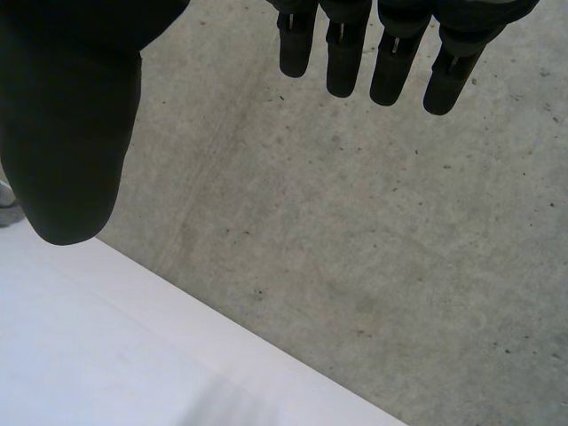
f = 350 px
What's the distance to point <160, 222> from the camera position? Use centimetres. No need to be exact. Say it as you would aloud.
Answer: seventy-one centimetres
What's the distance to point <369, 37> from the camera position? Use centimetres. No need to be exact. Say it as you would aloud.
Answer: sixty-three centimetres
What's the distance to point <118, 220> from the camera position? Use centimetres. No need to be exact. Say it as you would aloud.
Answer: seventy-three centimetres
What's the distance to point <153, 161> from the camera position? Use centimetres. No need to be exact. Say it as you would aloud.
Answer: seventy-one centimetres
